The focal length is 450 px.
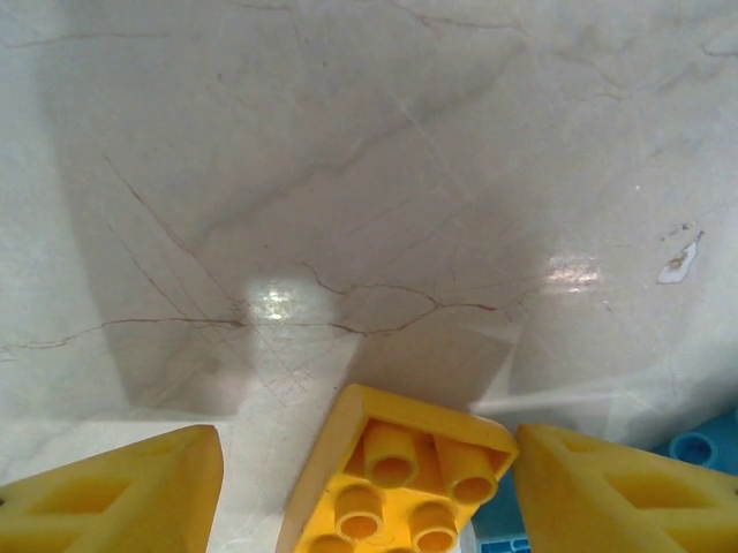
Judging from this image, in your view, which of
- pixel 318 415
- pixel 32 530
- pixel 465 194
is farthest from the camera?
pixel 318 415

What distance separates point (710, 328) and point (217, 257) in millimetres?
104

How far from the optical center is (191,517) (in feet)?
0.259

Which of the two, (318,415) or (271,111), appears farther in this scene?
(318,415)

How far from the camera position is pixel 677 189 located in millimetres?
82

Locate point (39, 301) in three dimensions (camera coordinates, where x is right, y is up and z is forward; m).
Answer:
(-0.062, -0.004, 0.086)

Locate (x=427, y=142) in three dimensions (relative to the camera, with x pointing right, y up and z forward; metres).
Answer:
(0.011, 0.023, 0.076)

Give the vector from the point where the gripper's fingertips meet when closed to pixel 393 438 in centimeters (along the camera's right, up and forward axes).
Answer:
(0.5, 0.7, -1.2)

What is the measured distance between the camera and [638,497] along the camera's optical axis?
0.071 m

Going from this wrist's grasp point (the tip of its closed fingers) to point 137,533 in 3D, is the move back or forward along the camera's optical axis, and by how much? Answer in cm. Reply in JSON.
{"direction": "back", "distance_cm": 3.2}

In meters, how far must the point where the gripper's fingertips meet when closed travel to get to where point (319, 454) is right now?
0.012

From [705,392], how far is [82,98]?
0.462 ft

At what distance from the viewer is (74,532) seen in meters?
0.056

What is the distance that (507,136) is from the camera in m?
0.076

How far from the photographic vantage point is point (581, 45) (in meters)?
0.070

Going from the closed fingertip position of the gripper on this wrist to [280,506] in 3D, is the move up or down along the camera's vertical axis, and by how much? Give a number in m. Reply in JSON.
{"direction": "down", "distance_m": 0.024}

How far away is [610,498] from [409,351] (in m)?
0.044

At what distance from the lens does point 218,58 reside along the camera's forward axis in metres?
0.069

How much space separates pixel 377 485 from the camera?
0.264 feet

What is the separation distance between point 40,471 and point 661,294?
14.6cm

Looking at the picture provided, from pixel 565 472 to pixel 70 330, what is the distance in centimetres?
9.4

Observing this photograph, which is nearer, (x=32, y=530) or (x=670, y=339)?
(x=32, y=530)

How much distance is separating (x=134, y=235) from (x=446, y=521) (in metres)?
0.080

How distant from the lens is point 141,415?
0.101 m

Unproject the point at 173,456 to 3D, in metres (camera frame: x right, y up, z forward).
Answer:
(-0.032, -0.030, 0.075)

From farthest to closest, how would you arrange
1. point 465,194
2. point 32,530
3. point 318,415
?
point 318,415 → point 465,194 → point 32,530
